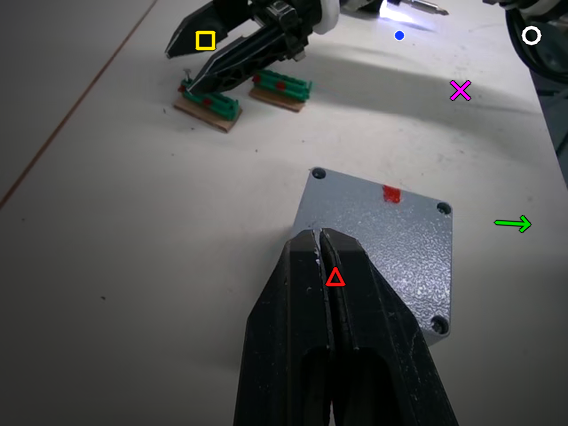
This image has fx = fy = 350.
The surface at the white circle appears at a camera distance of 0.27 metres.
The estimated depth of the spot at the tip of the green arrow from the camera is 0.25 metres.
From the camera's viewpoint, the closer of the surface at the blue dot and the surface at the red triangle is the surface at the red triangle.
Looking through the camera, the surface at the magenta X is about 0.33 metres away.
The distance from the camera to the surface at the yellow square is 0.27 metres.
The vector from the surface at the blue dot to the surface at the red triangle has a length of 0.37 metres.
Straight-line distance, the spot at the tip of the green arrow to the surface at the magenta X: 0.15 metres.
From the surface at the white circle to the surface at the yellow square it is 0.26 metres.
